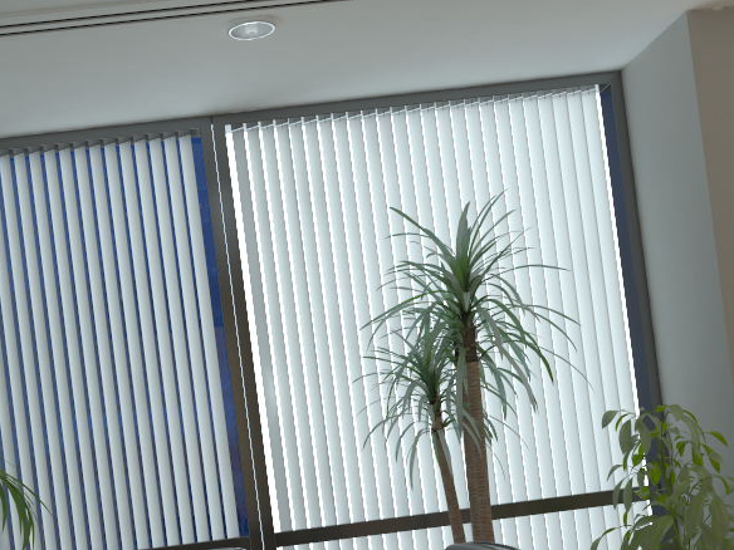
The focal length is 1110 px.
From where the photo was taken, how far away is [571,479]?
6141mm

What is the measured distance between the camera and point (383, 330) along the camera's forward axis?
609 cm

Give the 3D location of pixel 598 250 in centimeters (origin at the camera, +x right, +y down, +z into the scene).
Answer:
(127, -12, 630)

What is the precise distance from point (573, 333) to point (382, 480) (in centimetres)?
133

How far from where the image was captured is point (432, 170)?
6.27m

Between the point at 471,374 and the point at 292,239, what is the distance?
57.0 inches

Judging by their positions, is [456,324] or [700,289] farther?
[700,289]

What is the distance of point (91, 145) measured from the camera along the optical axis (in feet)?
19.8

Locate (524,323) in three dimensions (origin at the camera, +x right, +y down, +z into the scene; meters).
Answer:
(0.86, 0.27, 6.22)

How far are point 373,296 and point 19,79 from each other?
2.18 m

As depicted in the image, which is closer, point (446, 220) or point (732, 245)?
point (732, 245)

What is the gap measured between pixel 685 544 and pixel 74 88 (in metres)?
3.49

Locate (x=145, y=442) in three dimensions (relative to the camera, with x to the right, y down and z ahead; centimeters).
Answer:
(-119, 90, 584)

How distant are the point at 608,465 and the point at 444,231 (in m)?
1.57

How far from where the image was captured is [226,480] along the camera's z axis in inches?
231

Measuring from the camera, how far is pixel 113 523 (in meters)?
5.74

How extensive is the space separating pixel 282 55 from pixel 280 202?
104cm

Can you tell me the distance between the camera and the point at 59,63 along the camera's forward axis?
16.1ft

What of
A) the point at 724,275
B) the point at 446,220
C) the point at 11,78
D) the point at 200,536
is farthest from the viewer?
the point at 446,220

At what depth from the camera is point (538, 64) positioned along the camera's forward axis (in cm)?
603

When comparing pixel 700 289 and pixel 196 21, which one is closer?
pixel 196 21

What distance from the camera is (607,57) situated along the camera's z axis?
6082mm

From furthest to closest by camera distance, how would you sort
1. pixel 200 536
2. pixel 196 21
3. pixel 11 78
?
pixel 200 536
pixel 11 78
pixel 196 21
